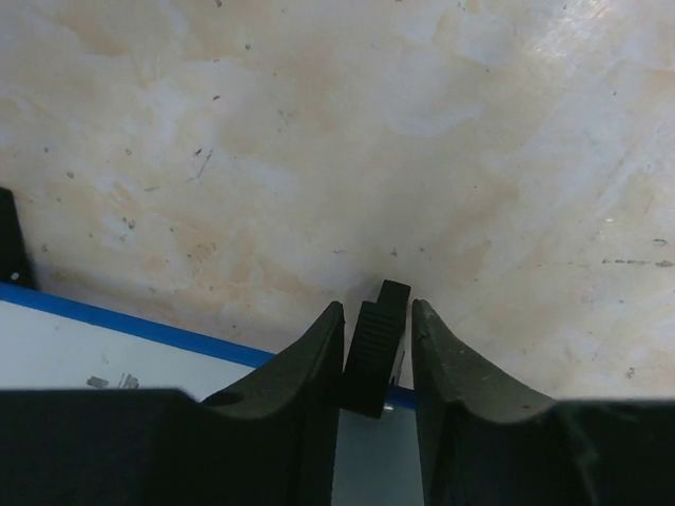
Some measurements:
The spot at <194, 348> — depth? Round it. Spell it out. Fourteen centimetres
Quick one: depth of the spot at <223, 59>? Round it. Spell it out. Thirteen centimetres
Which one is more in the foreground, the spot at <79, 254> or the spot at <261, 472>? The spot at <261, 472>
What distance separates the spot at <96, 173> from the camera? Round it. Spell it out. Sixteen centimetres
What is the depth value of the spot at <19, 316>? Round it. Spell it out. Fifteen centimetres
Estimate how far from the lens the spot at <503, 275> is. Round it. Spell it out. Fourteen centimetres
